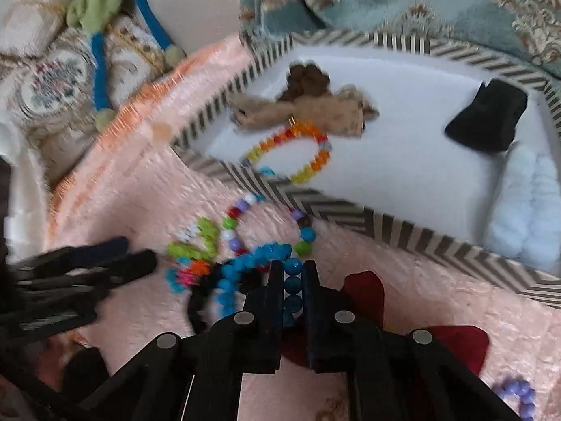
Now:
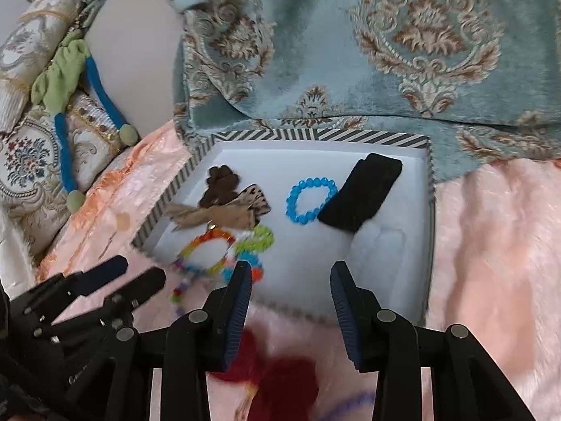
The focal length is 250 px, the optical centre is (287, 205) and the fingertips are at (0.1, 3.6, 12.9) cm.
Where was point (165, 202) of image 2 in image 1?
[226, 99]
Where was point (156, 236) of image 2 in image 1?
[209, 138]
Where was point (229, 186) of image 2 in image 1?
[319, 85]
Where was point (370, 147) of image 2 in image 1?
[489, 74]
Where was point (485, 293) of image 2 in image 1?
out of view
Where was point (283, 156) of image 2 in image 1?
[384, 67]
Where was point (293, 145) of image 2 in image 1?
[397, 57]
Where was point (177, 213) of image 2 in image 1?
[247, 106]
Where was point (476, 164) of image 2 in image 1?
out of view
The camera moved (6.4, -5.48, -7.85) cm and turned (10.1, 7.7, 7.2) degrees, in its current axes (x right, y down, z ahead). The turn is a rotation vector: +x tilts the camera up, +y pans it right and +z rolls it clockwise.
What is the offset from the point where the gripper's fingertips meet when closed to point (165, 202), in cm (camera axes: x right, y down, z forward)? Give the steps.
Same point in image 1: (226, 99)
Lens distortion: too large to triangulate
Estimated depth ≈ 32.7 cm
Right of the camera ≈ -17.4 cm
Down from the camera ≈ -0.4 cm
Offset = (right, down, depth) − fingertips = (-17.4, -0.4, 32.7) − (0.1, 3.6, 12.9) = (-17.5, -4.0, 19.8) cm
Would the fingertips close on that exact spot? no
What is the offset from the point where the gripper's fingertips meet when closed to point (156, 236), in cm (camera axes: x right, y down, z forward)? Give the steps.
Same point in image 1: (209, 138)
Lens distortion: too large to triangulate
Estimated depth ≈ 31.1 cm
Right of the camera ≈ -18.0 cm
Down from the camera ≈ 4.3 cm
Offset = (right, down, depth) − fingertips = (-18.0, 4.3, 31.1) − (0.1, 3.6, 12.9) = (-18.1, 0.7, 18.2) cm
Would the fingertips close on that exact spot? no
